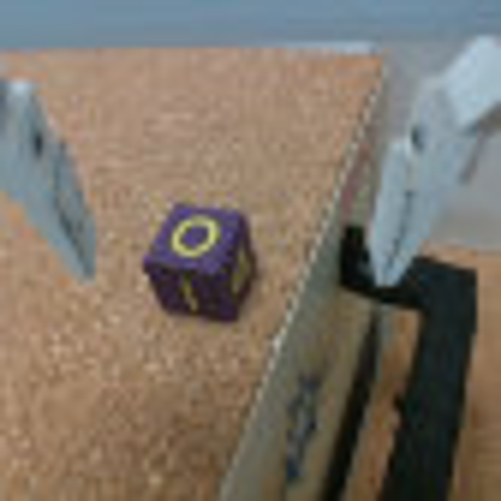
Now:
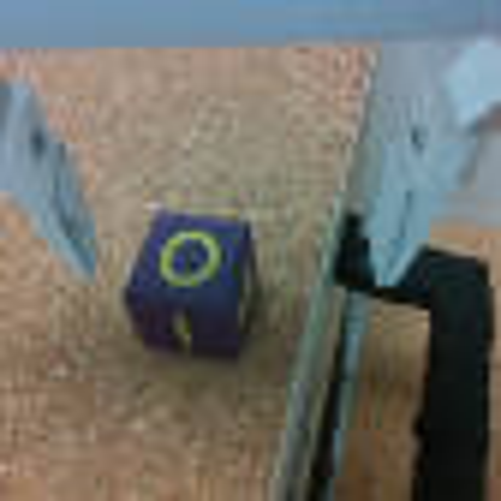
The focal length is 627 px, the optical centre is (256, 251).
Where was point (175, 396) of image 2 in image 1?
[182, 347]
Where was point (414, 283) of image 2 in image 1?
[409, 286]
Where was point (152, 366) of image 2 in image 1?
[166, 325]
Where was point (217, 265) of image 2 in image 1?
[217, 241]
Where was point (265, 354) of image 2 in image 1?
[256, 319]
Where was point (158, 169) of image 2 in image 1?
[187, 181]
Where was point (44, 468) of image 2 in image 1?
[77, 395]
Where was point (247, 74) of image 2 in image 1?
[267, 109]
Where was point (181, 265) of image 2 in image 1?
[187, 241]
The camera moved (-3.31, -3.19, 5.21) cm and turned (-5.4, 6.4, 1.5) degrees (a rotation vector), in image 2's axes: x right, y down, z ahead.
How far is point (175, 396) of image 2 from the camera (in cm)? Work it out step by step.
Match in image 1: (182, 347)
Lens distortion: small
Corrected for the turn = (182, 347) rotated by (5.4, -6.4, -1.5) degrees = (113, 291)
Shift in y = 291 − 396 = -105 px
Pixels from centre = 291 − 251 = 40 px
Depth = (focal length × move down − pixels from centre × move ahead) ÷ shift = (627 × (-3.19) − 40 × 5.21) ÷ (-105) = (-2000.13 − 208.4) ÷ (-105) = -2208.53 ÷ (-105) = 21.0 cm
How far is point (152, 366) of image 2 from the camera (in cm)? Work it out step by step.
Match in image 1: (166, 325)
Lens distortion: small
Corrected for the turn = (166, 325) rotated by (5.4, -6.4, -1.5) degrees = (95, 270)
Shift in y = 270 − 366 = -96 px
Pixels from centre = 270 − 251 = 19 px
Depth = (focal length × move down − pixels from centre × move ahead) ÷ shift = (627 × (-3.19) − 19 × 5.21) ÷ (-96) = (-2000.13 − 98.99) ÷ (-96) = -2099.12 ÷ (-96) = 21.9 cm
